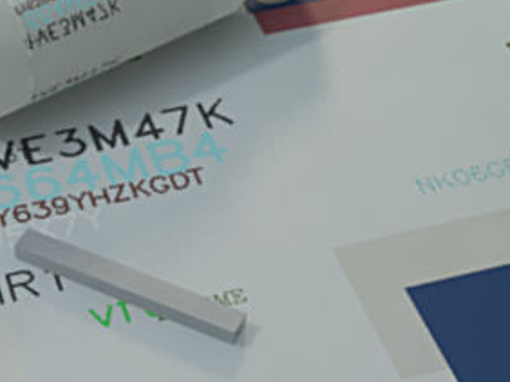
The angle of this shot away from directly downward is 46 degrees.
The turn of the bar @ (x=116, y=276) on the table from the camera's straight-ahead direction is 69 degrees.
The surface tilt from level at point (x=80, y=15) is 62 degrees.
